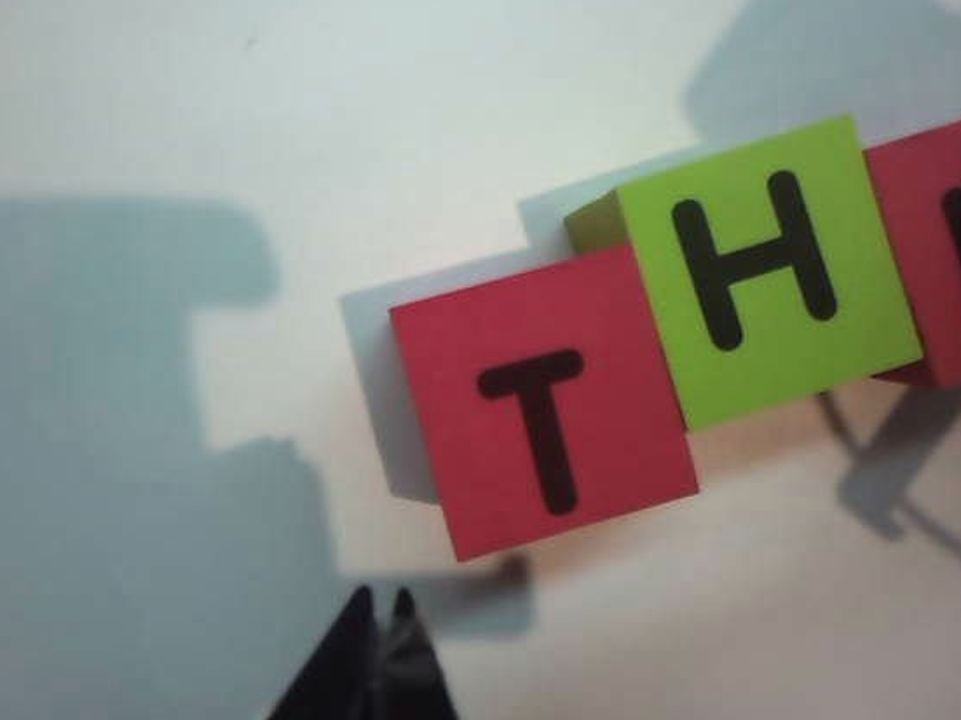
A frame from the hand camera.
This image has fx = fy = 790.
In pixel coordinates, is x of the red block at (538,370) minus x of the lime green block at (789,353) positive or negative? Negative.
Always grabbing the rightmost remaining item in view, which of the red block at (538,370) or the lime green block at (789,353) gets picked second? The red block.
